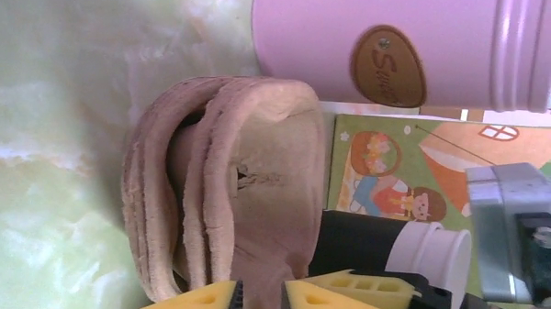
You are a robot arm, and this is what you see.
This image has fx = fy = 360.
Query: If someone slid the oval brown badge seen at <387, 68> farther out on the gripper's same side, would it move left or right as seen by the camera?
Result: right
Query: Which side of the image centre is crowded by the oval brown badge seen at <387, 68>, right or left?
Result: right
